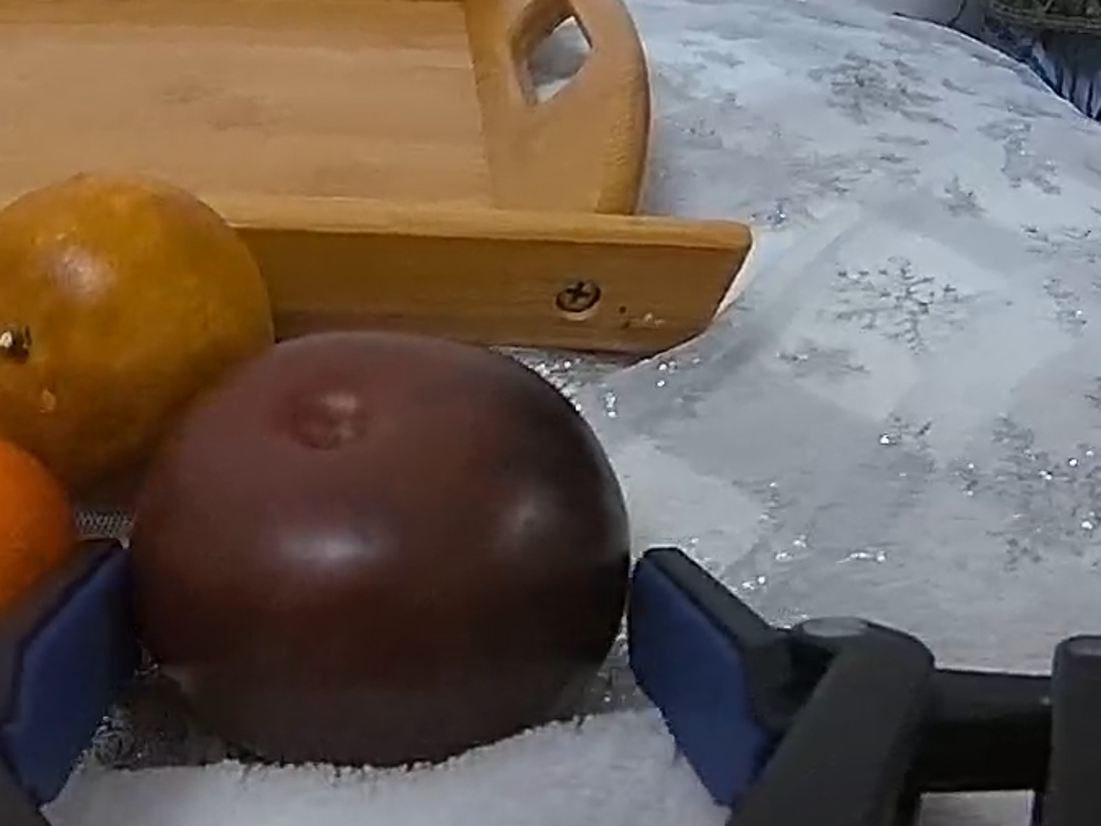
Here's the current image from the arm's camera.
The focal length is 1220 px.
Query: From what you can see, is the dark purple round fruit at column 378, row 547 too wide to fit between fingers opened to 1 in?
Result: yes
Query: Does the dark purple round fruit at column 378, row 547 need moving right or left to be centred horizontally in the frame?
Result: right
